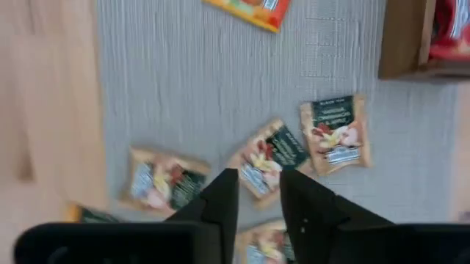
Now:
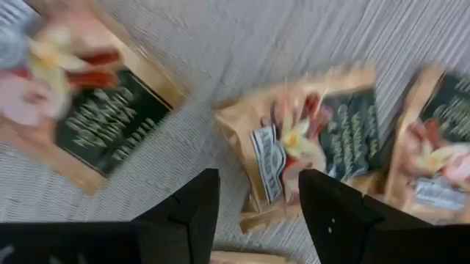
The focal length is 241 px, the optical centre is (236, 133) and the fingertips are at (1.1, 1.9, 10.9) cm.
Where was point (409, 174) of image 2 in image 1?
[322, 153]
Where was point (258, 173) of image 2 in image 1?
[251, 185]
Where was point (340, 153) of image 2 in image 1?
[285, 160]
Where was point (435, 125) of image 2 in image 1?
[322, 125]
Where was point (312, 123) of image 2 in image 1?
[266, 153]
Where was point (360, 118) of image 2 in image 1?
[285, 141]
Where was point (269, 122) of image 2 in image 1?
[245, 162]
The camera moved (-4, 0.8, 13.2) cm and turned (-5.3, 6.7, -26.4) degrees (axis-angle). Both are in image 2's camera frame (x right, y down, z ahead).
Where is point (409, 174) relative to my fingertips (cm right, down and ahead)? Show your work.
In image 1: (322, 153)
Lens distortion: small
Without the rotation = (322, 153) rotated by (5.3, -6.7, 26.4) degrees = (280, 160)
Parallax in x = 280 − 409 = -129 px
Pixels from centre = 280 − 236 = 44 px
Depth = (focal length × move right − pixels from centre × move ahead) / parallax = (241 × (-4) − 44 × 13.2) / (-129) = (-964 − 580.8) / (-129) = -1544.8 / (-129) = 12.0 cm
Right of the camera ≈ 8.8 cm
Down from the camera ≈ 2.1 cm
From the fingertips = (right, down, depth) − fingertips = (8.8, 2.1, 12.0) − (1.1, 1.9, 10.9) = (7.7, 0.2, 1.1) cm
Between the fingers? no
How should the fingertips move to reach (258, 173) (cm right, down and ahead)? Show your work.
In image 1: (251, 185)
Lens distortion: small
Without the rotation = (251, 185) rotated by (5.3, -6.7, 26.4) degrees = (204, 158)
Parallax in x = 204 − 258 = -54 px
Pixels from centre = 204 − 236 = -32 px
Depth = (focal length × move right − pixels from centre × move ahead) / parallax = (241 × (-4) − (-32) × 13.2) / (-54) = (-964 − (-422.4)) / (-54) = -541.6 / (-54) = 10.0 cm
Right of the camera = (x − centre x) × depth / focal length = (258 − 236) × 10.0 / 241 = 0.9 cm
Down from the camera = (y − centre y) × depth / focal length = (173 − 133) × 10.0 / 241 = 1.7 cm
From the fingertips = (right, down, depth) − fingertips = (0.9, 1.7, 10.0) − (1.1, 1.9, 10.9) = (-0.2, -0.2, -0.9) cm
Between the fingers? yes
